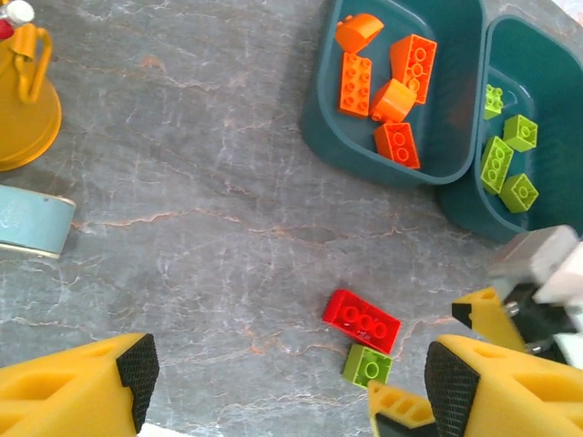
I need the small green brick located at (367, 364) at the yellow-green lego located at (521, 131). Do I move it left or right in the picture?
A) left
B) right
B)
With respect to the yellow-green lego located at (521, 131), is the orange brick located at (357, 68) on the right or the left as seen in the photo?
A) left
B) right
A)
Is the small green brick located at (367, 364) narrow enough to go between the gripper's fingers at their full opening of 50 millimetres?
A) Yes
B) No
A)
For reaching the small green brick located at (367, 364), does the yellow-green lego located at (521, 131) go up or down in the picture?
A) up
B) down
B)
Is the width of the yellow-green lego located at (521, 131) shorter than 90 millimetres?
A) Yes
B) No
A)
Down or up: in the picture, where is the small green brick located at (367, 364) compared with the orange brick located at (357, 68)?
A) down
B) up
A)
